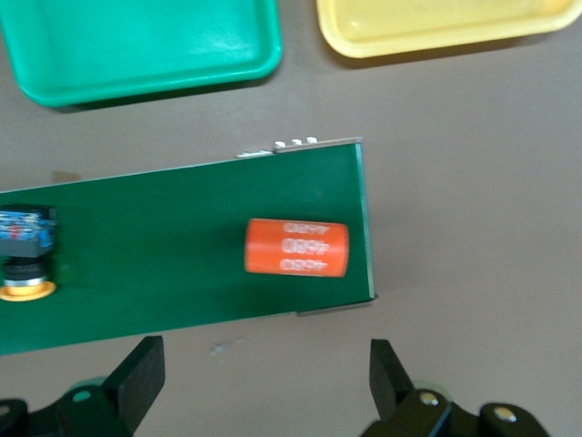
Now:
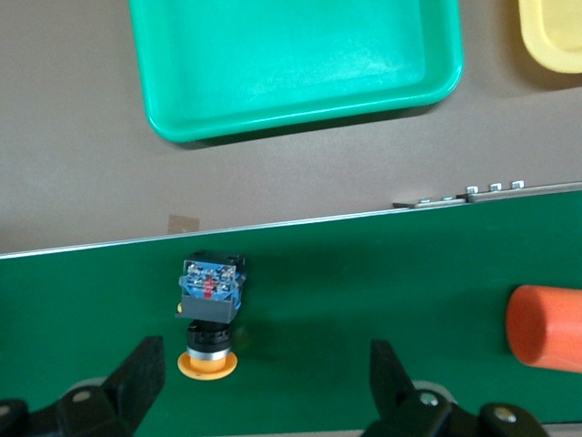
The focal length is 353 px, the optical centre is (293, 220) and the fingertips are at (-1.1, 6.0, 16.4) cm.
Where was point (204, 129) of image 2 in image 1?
[73, 96]
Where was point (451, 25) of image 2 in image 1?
[270, 15]
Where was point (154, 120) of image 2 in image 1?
[25, 87]
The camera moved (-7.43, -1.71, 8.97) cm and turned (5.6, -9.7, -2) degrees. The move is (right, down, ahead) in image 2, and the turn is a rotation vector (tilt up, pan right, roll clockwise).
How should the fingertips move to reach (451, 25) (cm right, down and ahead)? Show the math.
Match in image 1: (270, 15)
Lens distortion: small
With the camera's turn undone = (270, 15) rotated by (-5.6, 9.7, 2) degrees = (336, 58)
Disparity in x = 336 - 451 = -115 px
Pixels from centre = 336 - 293 = 43 px
Depth = (focal length * move right - pixels from centre * move ahead) / disparity = (353 * (-7.43) - 43 * 8.97) / (-115) = (-2622.79 - 385.71) / (-115) = -3008.5 / (-115) = 26.2 cm
Right of the camera ≈ 11.9 cm
Down from the camera ≈ -14.6 cm
Offset = (right, down, depth) - fingertips = (11.9, -14.6, 26.2) - (-1.1, 6.0, 16.4) = (13.0, -20.6, 9.8) cm
Is that point where the fingertips would close? no
